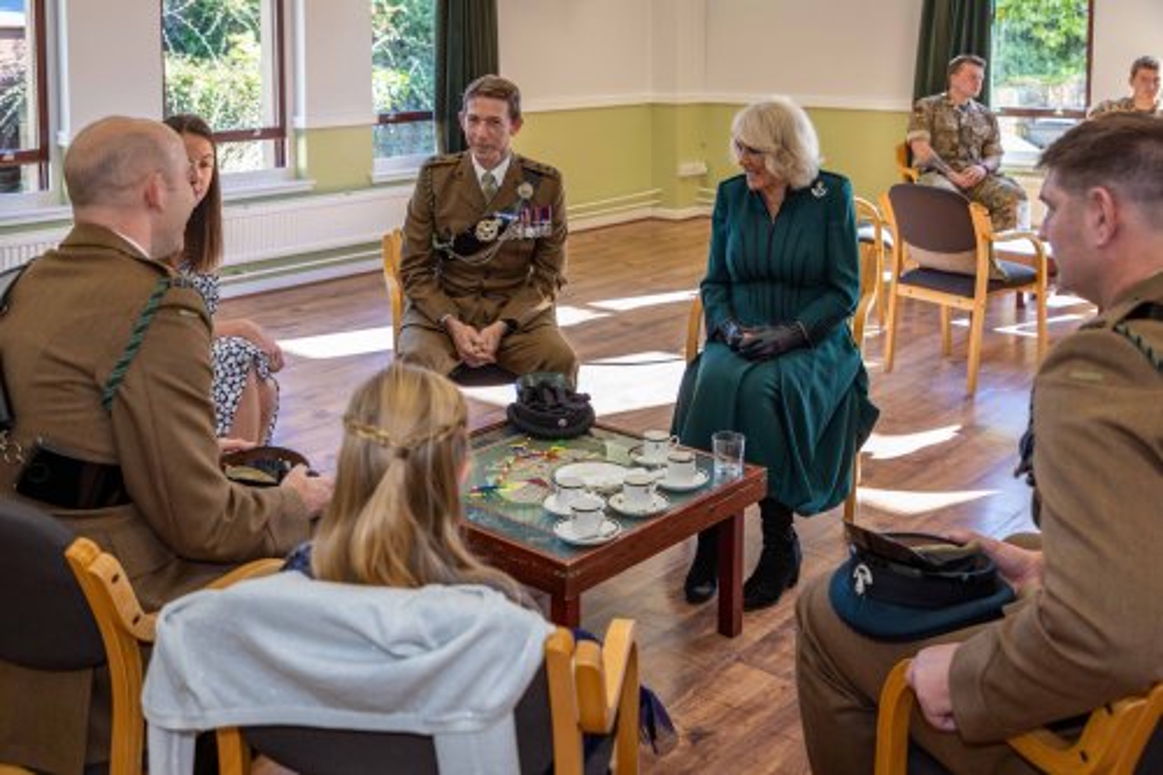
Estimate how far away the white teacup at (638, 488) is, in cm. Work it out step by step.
Edges: (638, 470), (638, 512)
Physical size ≈ 9.3 cm
Apparent size = 512 − 470 = 42 px
Focal length ≈ 1380 px
Distance from the camera = focal length × physical size ÷ apparent size = 1380 × 9.3 ÷ 42 = 305.6 cm
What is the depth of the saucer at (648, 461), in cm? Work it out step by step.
Edges: (631, 461), (666, 461)
Physical size ≈ 8.3 cm
Apparent size = 666 − 631 = 35 px
Distance from the camera = focal length × physical size ÷ apparent size = 1380 × 8.3 ÷ 35 = 327.3 cm
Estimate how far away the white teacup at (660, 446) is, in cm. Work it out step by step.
Edges: (642, 442), (676, 442)
Physical size ≈ 8.2 cm
Apparent size = 676 − 642 = 34 px
Distance from the camera = focal length × physical size ÷ apparent size = 1380 × 8.2 ÷ 34 = 332.8 cm
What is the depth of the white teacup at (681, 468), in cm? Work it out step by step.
Edges: (681, 448), (681, 483)
Physical size ≈ 8.2 cm
Apparent size = 483 − 448 = 35 px
Distance from the camera = focal length × physical size ÷ apparent size = 1380 × 8.2 ÷ 35 = 323.3 cm
